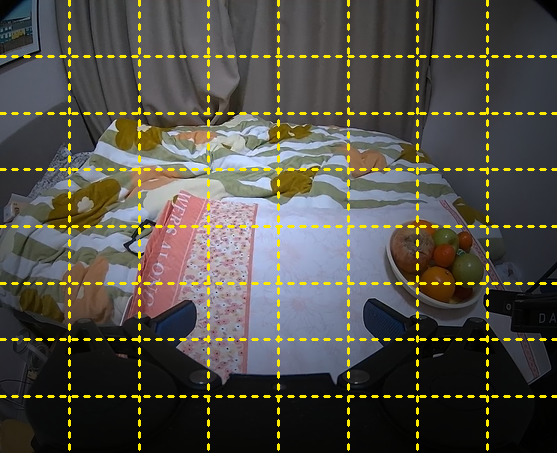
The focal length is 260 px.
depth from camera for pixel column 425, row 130 Around 130.2 centimetres
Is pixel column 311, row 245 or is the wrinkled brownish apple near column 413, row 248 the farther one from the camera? Pixel column 311, row 245
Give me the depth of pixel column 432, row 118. Around 119.2 centimetres
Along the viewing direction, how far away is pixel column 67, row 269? Around 63.3 centimetres
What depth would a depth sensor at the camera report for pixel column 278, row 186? Around 88.4 centimetres
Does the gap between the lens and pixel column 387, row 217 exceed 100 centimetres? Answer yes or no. No
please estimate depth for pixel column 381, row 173 Around 100.2 centimetres
